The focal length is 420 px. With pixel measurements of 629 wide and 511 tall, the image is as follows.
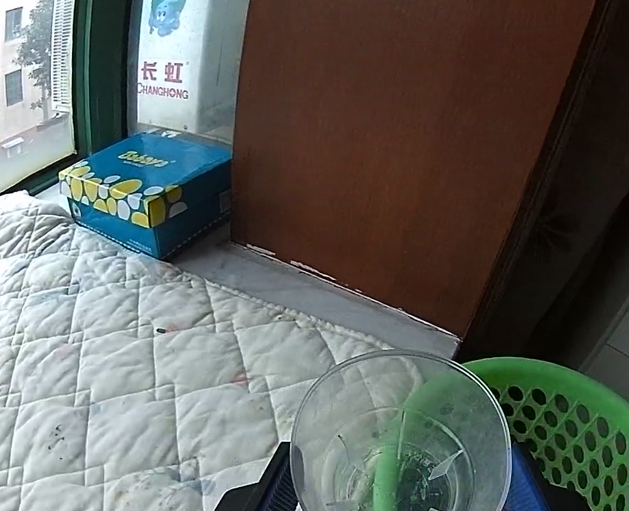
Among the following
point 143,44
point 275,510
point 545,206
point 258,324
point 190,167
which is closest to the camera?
point 275,510

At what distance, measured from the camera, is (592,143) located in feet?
1.66

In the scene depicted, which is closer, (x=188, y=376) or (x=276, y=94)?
(x=188, y=376)

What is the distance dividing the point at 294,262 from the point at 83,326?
0.796 ft

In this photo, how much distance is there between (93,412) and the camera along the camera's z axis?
29.9cm

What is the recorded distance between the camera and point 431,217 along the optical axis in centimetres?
36.6

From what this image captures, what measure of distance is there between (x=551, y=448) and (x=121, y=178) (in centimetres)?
55.7

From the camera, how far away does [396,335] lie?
40.2 centimetres

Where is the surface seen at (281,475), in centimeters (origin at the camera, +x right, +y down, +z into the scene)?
(-1.0, 5.6, 10.0)

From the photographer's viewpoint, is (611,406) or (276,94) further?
(276,94)

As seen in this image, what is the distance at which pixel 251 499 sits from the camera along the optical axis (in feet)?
0.28

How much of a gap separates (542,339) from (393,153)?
0.57 meters

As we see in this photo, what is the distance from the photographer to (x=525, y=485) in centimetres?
8.3

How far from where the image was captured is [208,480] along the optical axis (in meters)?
0.26

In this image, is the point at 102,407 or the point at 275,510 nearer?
the point at 275,510

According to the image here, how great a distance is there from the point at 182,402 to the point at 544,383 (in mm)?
300

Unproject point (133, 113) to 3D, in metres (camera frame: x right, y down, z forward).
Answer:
(-0.375, -0.301, 0.776)

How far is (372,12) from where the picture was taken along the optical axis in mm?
312

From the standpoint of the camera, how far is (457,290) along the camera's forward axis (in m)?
0.38

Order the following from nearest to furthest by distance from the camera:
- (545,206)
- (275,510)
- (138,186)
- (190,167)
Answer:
(275,510) → (138,186) → (190,167) → (545,206)

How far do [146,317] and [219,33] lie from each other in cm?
74.6

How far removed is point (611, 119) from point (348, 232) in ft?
1.39

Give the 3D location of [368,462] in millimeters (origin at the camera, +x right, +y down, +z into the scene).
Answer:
(18, 76, 141)
